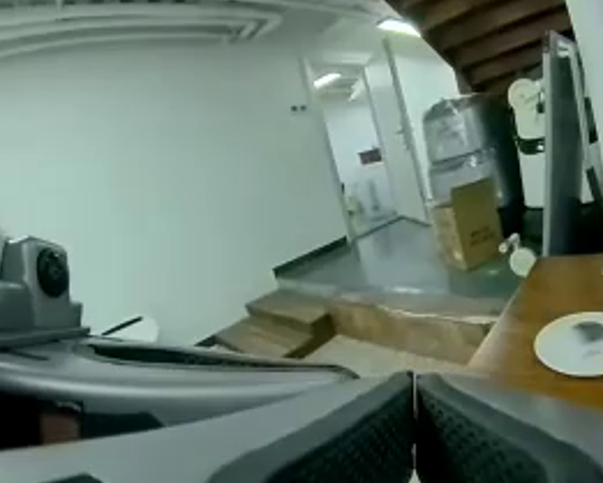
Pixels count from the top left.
- the point at (109, 119) to the point at (259, 313) dist (meters): 2.15
- the point at (560, 135) to the point at (555, 10) dist (meters): 2.03
- the point at (553, 202) to the point at (322, 357) dist (meters): 1.91
- the point at (555, 10) range from camera (meters): 2.02
- farther object (the point at (322, 357) | the point at (412, 77)): point at (412, 77)
- sensor-to-point at (109, 119) distance (meters): 2.91
